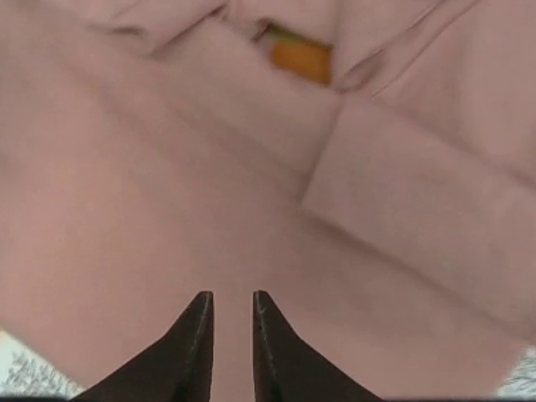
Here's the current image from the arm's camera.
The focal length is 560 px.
distance gripper fingertips→the shirt at pixel (209, 183) in centimeters? A rough figure will do.
9
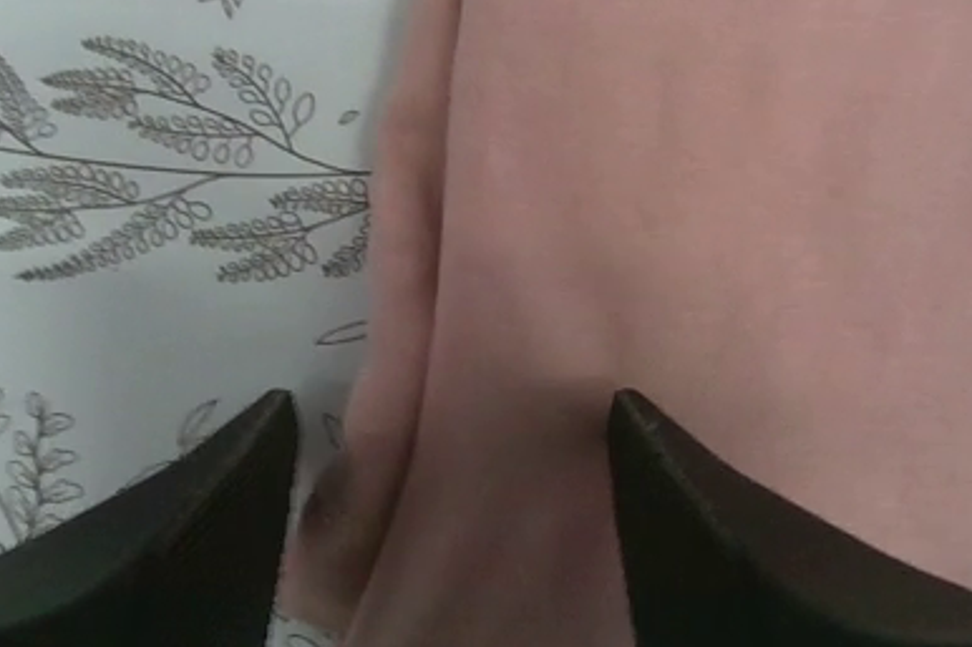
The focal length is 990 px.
distance gripper fingertips→the pink t-shirt at pixel (839, 94) in centimeters? A rough figure will do.
8
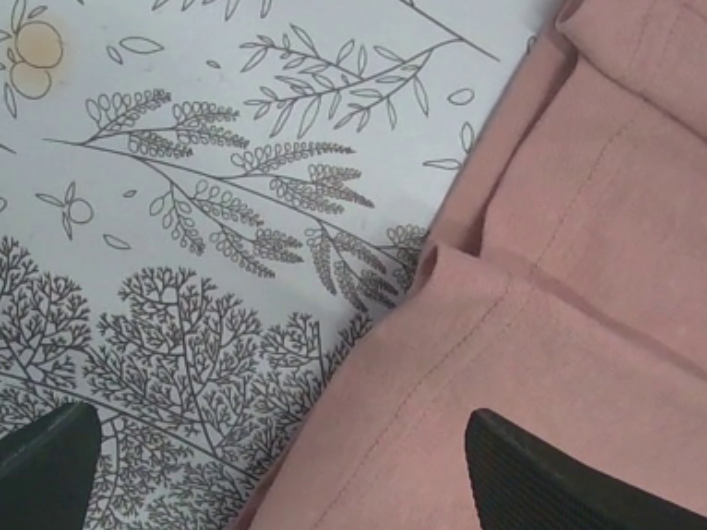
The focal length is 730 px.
distance gripper fingertips→the pink t-shirt at pixel (630, 220) in centimeters? A rough figure will do.
11
